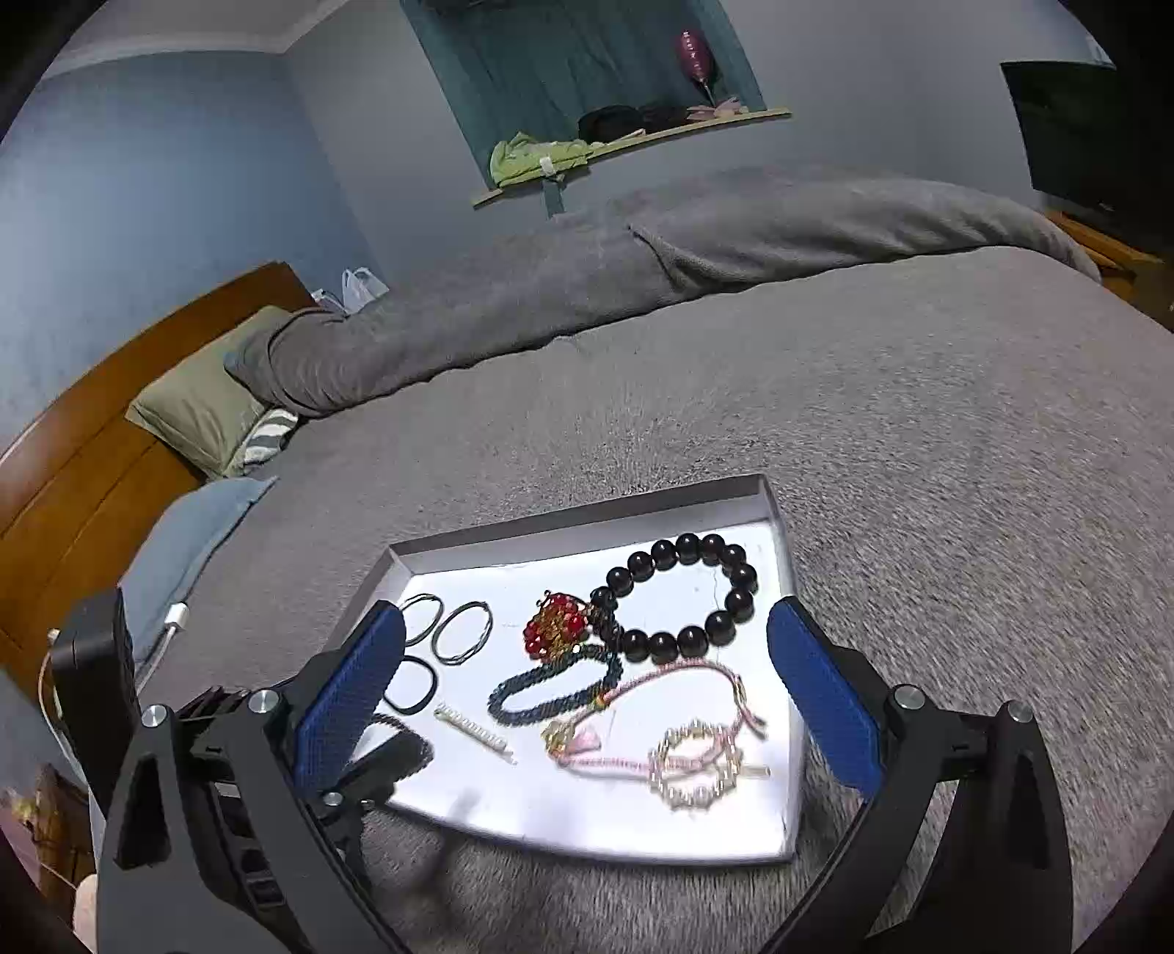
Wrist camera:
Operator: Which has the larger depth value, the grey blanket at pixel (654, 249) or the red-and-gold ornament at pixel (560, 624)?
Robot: The grey blanket
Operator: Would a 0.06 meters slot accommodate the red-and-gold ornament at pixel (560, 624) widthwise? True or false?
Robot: True
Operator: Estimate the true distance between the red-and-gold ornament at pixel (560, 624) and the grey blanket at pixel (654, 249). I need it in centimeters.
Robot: 58 centimeters
